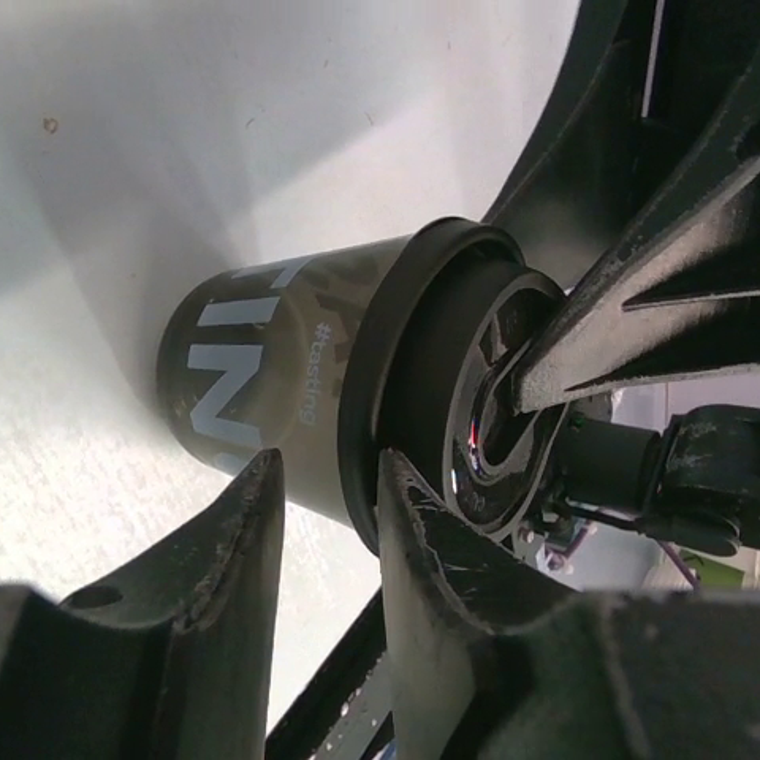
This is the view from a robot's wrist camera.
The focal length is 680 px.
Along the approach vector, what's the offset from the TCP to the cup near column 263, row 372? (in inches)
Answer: 1.2 in
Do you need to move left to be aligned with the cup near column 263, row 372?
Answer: yes
